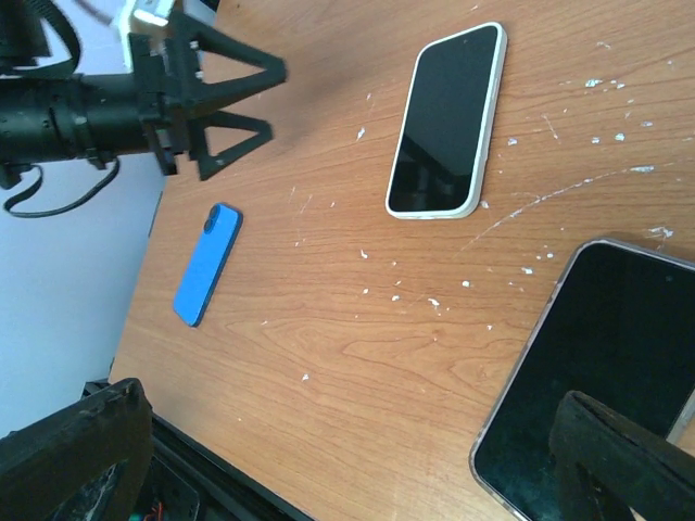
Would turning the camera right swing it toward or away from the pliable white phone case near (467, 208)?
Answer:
toward
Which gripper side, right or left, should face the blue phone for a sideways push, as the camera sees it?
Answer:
left
